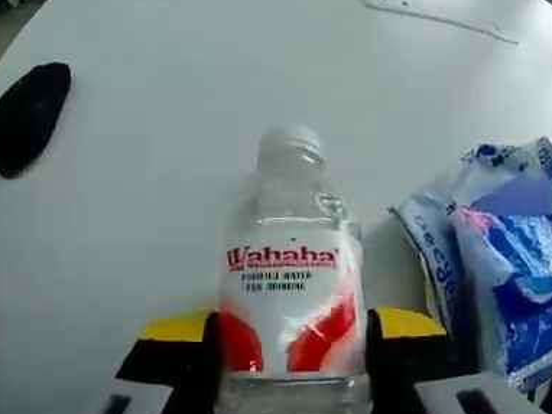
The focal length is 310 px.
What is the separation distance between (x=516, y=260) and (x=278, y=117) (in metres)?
0.17

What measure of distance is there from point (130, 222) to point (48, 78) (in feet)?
0.47

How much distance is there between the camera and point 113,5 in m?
0.26

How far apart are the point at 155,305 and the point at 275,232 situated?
0.09 metres

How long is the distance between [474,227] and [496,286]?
0.120 ft

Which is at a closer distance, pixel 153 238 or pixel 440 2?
pixel 153 238

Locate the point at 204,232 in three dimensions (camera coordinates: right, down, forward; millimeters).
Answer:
(-38, 14, 158)

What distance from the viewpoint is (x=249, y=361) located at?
7.8cm

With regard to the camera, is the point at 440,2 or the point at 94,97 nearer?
the point at 94,97

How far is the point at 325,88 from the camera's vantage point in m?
0.21

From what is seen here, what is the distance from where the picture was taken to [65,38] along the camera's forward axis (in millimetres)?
230

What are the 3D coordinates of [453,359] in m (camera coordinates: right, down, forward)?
(0.047, 0.043, 0.065)

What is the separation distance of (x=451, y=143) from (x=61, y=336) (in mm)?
288

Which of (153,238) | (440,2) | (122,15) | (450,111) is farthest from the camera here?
(440,2)

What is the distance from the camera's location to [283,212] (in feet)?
0.32

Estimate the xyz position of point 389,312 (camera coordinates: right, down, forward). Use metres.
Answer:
(0.037, 0.036, 0.094)

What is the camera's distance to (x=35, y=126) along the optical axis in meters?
0.16

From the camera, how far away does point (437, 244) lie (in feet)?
0.47

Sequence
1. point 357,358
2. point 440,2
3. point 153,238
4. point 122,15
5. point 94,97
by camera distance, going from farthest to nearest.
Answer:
point 440,2 > point 122,15 > point 94,97 > point 153,238 > point 357,358

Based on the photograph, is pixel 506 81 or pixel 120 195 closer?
pixel 120 195

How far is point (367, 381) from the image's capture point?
8.0 cm

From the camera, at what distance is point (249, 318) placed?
0.271ft

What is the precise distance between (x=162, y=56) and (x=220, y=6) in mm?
99
